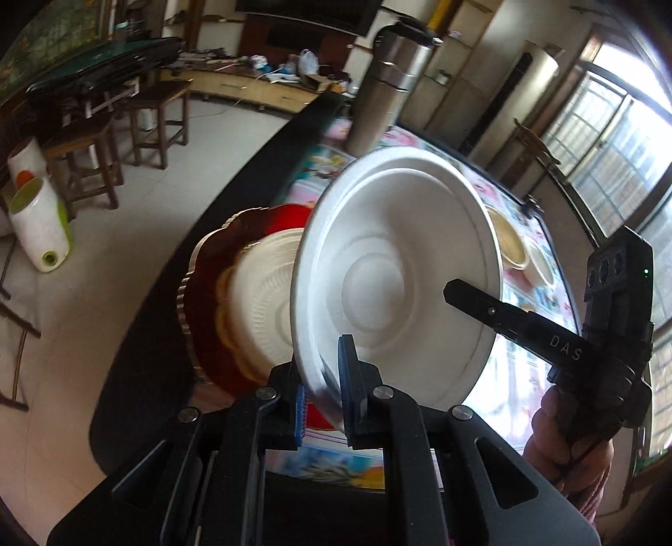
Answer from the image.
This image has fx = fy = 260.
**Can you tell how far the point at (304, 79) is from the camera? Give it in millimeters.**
About 1707 mm

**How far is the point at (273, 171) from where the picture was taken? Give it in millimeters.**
About 332 mm

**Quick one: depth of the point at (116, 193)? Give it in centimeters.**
About 103.7 cm

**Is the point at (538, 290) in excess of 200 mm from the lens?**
Yes

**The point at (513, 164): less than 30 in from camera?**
No

